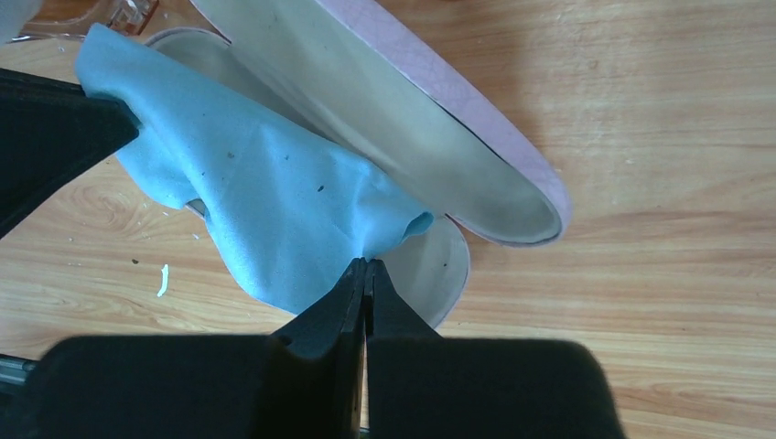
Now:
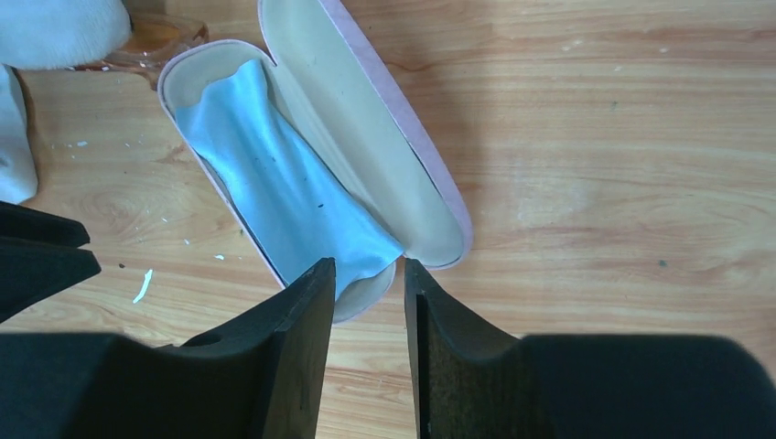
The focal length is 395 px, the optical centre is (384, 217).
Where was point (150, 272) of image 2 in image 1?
[166, 267]
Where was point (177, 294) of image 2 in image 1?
[200, 288]
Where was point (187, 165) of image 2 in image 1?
hidden
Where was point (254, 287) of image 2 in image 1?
hidden
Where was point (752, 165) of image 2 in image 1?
out of view
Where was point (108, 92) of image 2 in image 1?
[56, 66]
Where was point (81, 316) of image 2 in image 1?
[112, 308]
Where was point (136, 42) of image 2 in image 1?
[55, 2]
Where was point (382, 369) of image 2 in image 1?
hidden
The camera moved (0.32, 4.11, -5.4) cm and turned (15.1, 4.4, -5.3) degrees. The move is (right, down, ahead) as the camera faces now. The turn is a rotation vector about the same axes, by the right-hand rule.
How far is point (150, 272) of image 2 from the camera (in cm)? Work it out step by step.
Match in image 1: (166, 267)
Lens distortion: small
With the camera's turn undone = (166, 267) rotated by (-15.1, -4.4, 5.3) degrees = (99, 359)
Shift in y = 359 - 272 = 87 px
Pixels from centre = 359 - 217 = 142 px
Depth = (focal length * move down - pixels from centre * move ahead) / shift = (395 * 4.11 - 142 * (-5.4)) / 87 = (1623.45 - (-766.8)) / 87 = 2390.25 / 87 = 27.5 cm
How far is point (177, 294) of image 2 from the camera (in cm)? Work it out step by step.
Match in image 1: (200, 288)
Lens distortion: small
With the camera's turn undone = (200, 288) rotated by (-15.1, -4.4, 5.3) degrees = (132, 387)
Shift in y = 387 - 294 = 93 px
Pixels from centre = 387 - 217 = 170 px
Depth = (focal length * move down - pixels from centre * move ahead) / shift = (395 * 4.11 - 170 * (-5.4)) / 93 = (1623.45 - (-918)) / 93 = 2541.45 / 93 = 27.3 cm
